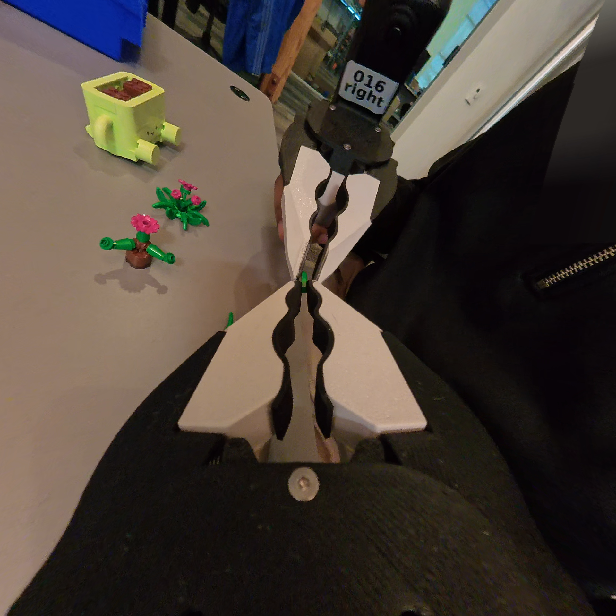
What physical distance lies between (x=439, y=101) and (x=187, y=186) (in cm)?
304.4

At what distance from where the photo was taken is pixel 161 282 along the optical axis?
0.18m

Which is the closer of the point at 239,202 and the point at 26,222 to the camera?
the point at 26,222

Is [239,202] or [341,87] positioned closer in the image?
[341,87]

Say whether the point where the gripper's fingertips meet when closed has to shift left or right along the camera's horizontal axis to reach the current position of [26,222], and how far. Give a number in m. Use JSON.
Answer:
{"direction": "left", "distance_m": 0.171}

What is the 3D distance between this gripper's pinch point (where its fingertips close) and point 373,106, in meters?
0.16

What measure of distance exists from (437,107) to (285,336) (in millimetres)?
3163

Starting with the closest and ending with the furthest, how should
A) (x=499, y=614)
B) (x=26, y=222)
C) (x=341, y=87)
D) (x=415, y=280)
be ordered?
(x=499, y=614) → (x=26, y=222) → (x=341, y=87) → (x=415, y=280)

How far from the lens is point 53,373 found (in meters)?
0.13

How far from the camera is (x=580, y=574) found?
0.529 feet

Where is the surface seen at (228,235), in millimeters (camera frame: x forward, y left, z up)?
(249, 76, 70)

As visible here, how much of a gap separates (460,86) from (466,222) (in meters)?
2.96

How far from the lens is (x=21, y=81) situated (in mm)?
206

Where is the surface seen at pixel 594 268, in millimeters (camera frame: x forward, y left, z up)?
(176, -195, 27)

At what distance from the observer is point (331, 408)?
0.07 meters

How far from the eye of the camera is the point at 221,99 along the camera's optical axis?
0.39 meters

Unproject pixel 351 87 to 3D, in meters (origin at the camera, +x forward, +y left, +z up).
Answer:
(0.195, -0.033, 0.167)

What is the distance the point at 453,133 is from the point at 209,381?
3326 mm

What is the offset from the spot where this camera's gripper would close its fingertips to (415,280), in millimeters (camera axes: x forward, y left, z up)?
(107, -109, 13)

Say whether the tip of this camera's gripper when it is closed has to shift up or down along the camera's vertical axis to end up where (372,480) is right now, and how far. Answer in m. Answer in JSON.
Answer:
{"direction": "down", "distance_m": 0.048}

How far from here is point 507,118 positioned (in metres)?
0.25

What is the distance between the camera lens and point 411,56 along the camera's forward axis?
0.535ft

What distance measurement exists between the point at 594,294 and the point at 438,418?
19.4 centimetres

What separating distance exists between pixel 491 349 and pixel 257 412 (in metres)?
0.21

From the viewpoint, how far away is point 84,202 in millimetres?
184

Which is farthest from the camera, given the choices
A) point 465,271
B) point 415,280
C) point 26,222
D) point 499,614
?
point 415,280

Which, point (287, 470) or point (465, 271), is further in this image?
point (465, 271)
